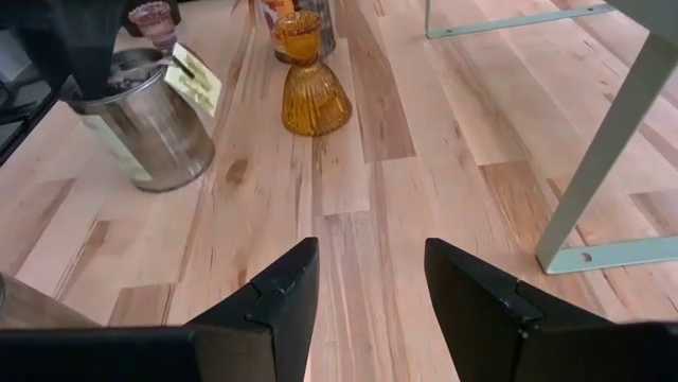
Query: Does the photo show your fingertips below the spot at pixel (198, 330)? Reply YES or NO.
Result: NO
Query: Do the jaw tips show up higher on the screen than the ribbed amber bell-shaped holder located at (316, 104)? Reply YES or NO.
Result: NO
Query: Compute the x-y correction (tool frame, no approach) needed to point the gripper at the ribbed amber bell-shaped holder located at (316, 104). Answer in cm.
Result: 3.9 cm left, then 2.2 cm up
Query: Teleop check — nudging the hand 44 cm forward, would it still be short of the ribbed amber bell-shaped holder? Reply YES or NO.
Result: NO
